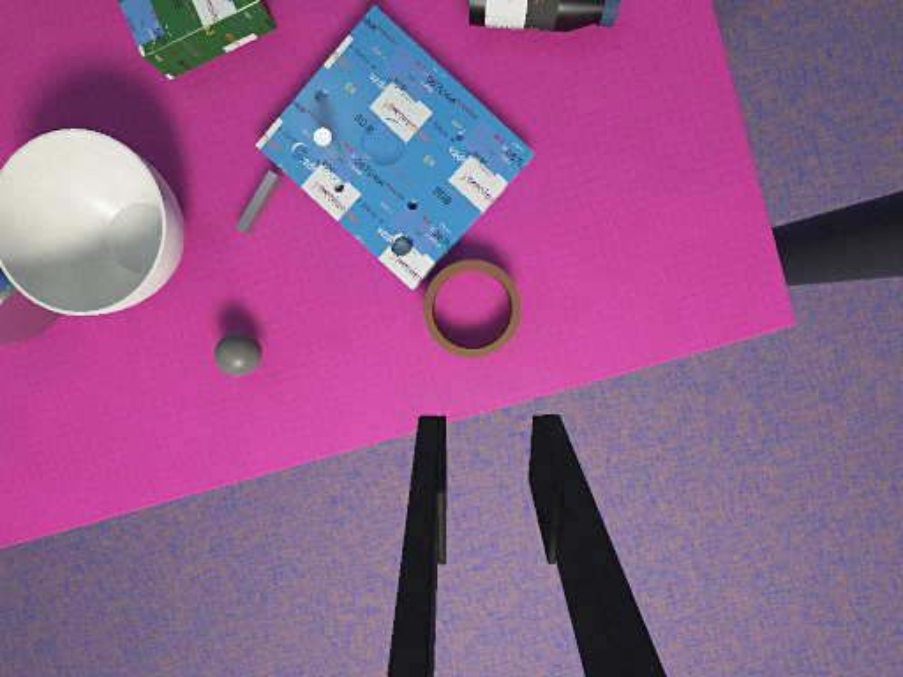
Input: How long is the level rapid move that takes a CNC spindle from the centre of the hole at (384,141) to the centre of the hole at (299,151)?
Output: about 81 mm
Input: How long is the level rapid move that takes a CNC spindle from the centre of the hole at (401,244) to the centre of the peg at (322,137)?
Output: about 109 mm
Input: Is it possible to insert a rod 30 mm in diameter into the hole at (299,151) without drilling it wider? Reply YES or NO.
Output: NO
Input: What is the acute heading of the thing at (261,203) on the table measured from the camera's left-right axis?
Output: about 58°
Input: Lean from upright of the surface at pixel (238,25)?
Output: about 0°
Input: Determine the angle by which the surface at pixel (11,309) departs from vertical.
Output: about 0°
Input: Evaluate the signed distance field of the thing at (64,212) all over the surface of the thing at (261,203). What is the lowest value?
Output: about 43 mm
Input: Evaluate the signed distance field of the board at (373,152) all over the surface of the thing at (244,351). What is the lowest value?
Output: about 140 mm
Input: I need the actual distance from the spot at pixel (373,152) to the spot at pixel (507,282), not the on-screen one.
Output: about 179 mm
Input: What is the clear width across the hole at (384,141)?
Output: about 44 mm
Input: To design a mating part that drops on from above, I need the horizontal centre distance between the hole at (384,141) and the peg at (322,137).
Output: about 48 mm
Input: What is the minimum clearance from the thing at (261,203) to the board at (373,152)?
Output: about 7 mm
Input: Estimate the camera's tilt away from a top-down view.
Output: about 4°
